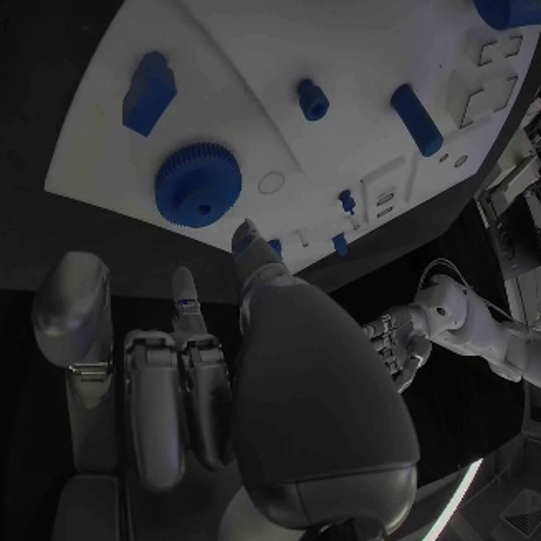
Input: distance pixel (300, 268) and the gear near (199, 184)
(Unit: cm) Round it.
Output: 29 cm.
Input: How much distance separates the camera from pixel (199, 255), in cm? Round it.
Output: 25 cm.
Input: Would pixel (157, 68) be more than 20 cm from the camera in this shot? Answer yes or no.
Output: No.
Input: Which of the gear near (199, 184) and pixel (267, 176) is the camera farther from?
Output: Pixel (267, 176).
